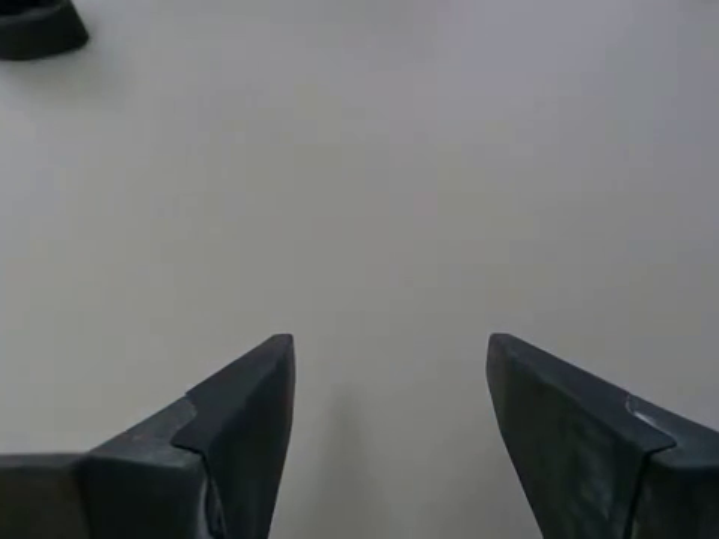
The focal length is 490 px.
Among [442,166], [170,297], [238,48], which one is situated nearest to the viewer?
[170,297]

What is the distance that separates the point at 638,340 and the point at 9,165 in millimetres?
234

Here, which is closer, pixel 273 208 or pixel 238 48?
pixel 273 208

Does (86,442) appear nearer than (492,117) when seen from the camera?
Yes

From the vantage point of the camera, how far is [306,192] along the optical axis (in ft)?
0.585

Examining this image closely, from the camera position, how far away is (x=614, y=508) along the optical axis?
6.4 cm

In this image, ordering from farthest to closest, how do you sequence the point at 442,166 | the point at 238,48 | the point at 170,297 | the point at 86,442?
the point at 238,48 → the point at 442,166 → the point at 170,297 → the point at 86,442

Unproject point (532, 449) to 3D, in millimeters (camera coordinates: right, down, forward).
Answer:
(31, 32, 86)

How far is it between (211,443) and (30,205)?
0.521 feet

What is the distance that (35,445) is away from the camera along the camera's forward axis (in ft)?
0.447

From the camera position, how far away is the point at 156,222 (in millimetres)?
171

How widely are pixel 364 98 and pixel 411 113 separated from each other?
0.067ft

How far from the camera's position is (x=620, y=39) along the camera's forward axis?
0.720 feet

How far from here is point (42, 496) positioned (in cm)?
3.5

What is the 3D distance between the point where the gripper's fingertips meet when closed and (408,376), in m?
0.041

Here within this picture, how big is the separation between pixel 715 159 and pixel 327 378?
0.558ft

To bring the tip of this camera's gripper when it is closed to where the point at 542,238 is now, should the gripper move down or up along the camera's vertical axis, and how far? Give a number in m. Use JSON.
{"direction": "up", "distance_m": 0.031}

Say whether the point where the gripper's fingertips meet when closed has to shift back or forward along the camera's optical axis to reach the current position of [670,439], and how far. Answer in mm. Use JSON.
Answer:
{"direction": "back", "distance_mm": 48}

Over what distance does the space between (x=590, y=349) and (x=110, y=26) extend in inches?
9.49

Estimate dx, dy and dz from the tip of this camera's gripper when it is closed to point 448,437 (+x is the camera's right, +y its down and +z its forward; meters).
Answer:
(0.019, 0.029, 0.031)

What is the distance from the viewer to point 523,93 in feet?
0.667

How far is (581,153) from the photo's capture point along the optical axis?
189 millimetres

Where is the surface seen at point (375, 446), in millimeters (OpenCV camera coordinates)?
(4, 51, 139)

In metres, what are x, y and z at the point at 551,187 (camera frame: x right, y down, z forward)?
(0.071, -0.030, 0.181)

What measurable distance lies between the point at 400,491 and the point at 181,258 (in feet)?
0.337

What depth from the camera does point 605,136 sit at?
193 mm
